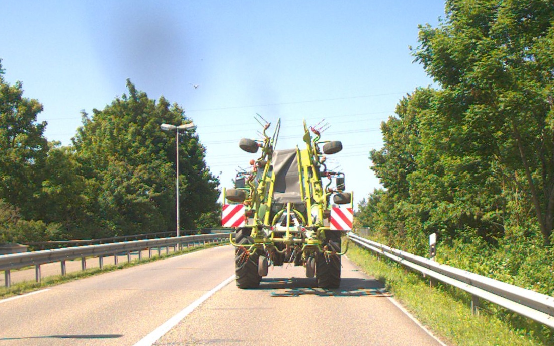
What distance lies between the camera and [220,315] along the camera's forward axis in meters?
12.8

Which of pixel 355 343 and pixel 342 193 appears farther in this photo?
pixel 342 193

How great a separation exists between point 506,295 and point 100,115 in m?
62.7

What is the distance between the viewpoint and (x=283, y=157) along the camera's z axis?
15.3 metres

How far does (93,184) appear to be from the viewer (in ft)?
160

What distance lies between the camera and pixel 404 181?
1787 inches

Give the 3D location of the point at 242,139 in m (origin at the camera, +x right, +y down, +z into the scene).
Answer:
(-0.67, -0.62, 16.14)

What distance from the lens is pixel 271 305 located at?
14271mm

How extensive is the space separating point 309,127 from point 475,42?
253 inches

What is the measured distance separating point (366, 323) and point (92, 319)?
4.16m

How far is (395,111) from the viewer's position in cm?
4775

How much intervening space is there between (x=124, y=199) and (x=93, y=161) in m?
4.31

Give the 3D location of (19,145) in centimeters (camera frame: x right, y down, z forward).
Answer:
(-1414, -144, 4519)

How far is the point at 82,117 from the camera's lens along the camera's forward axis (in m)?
62.6

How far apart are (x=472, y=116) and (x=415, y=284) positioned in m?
6.19

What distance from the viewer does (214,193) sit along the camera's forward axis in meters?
71.4

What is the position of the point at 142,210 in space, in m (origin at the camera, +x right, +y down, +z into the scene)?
(-9.01, 2.42, 54.49)

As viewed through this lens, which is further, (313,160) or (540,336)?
(313,160)

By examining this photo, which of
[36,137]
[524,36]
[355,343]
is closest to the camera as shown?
[355,343]

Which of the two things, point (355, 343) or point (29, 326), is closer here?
point (355, 343)

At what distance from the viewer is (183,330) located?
10953 mm

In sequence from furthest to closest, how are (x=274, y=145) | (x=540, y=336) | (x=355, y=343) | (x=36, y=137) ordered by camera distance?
(x=36, y=137) > (x=274, y=145) > (x=355, y=343) > (x=540, y=336)

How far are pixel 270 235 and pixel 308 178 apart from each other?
1316mm
